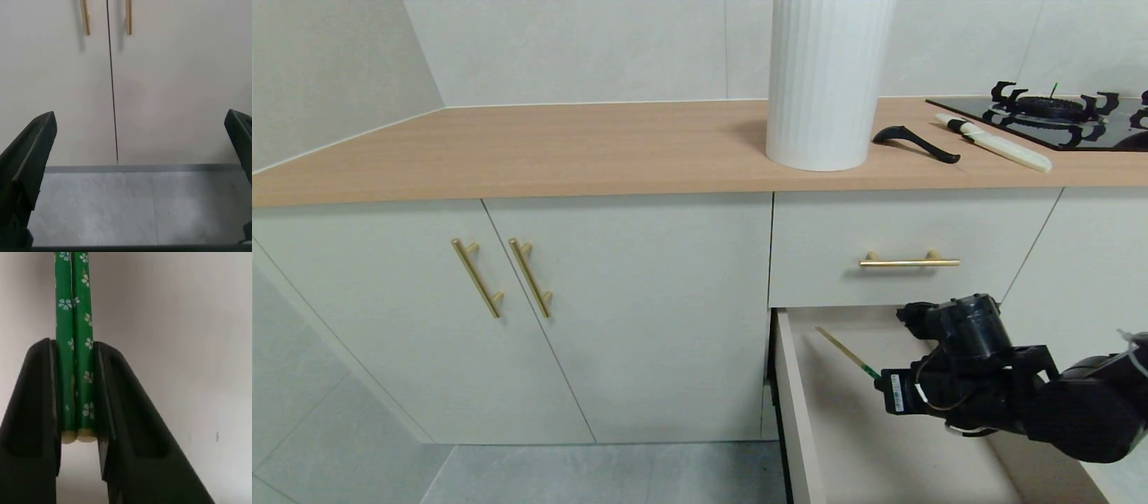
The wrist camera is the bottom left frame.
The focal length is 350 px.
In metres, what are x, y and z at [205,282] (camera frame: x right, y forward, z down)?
(0.059, 0.279, -0.074)

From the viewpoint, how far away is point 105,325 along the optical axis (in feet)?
0.91

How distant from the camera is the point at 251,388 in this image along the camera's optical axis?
28.6 cm

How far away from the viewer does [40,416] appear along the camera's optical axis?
9.2 cm

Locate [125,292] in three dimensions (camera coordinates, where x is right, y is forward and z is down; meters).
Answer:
(-0.001, 0.276, -0.067)

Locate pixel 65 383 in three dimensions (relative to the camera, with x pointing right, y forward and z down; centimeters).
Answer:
(-2.0, 11.5, 0.2)

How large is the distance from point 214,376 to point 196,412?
0.03m

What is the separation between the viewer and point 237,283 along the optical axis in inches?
11.06

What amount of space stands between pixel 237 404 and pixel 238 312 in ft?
0.23

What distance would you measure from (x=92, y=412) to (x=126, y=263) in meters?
0.19

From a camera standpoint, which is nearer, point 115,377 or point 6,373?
point 115,377

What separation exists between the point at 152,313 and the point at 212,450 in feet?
0.37

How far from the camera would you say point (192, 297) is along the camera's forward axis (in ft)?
0.92

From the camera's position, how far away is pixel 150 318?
0.914 ft

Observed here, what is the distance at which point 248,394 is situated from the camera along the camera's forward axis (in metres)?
0.29

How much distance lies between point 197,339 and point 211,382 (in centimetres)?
3.5

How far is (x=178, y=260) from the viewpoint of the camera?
0.910 ft

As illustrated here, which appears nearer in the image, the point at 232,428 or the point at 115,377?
the point at 115,377

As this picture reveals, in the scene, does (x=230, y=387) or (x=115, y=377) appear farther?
(x=230, y=387)

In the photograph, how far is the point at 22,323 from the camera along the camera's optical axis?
0.891 feet
